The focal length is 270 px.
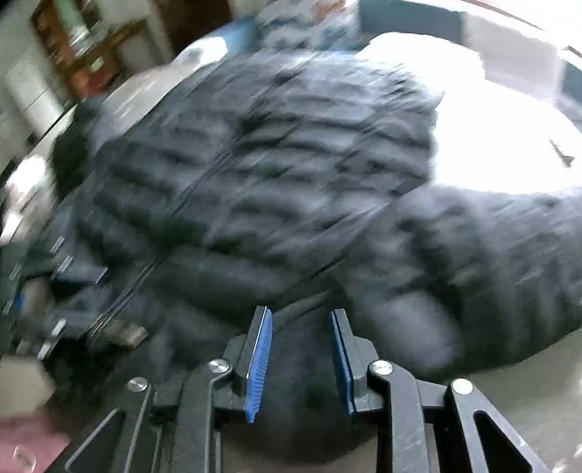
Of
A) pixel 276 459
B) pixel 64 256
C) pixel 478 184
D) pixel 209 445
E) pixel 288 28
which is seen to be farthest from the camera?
pixel 288 28

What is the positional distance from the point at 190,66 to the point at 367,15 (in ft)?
4.050

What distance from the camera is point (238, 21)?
127.4 cm

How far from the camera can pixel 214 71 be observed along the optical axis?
1.353ft

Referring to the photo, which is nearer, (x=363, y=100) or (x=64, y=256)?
(x=64, y=256)

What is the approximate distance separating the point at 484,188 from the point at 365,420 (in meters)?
0.279

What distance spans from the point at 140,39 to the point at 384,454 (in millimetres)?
3113

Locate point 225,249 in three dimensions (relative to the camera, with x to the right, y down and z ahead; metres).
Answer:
(-0.050, 0.010, 0.205)

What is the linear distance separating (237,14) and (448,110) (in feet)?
6.046

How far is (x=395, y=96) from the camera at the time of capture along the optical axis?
0.272 meters

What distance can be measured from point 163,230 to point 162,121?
211mm

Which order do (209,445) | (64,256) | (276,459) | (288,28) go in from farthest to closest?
1. (288,28)
2. (64,256)
3. (276,459)
4. (209,445)

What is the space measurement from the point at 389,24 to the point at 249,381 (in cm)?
172.6

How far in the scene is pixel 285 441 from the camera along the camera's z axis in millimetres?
145

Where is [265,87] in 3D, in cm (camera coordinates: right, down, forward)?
(-3.7, -20.9, 33.7)

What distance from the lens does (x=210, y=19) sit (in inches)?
63.45

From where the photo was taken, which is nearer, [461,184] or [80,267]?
[80,267]

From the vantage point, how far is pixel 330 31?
121.5cm

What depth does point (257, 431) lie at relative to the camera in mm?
150

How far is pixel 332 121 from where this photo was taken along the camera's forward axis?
0.875 feet

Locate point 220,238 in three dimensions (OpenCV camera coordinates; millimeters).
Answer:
(-55, 1, 207)

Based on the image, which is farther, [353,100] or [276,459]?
[353,100]

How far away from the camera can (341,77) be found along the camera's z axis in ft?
1.049
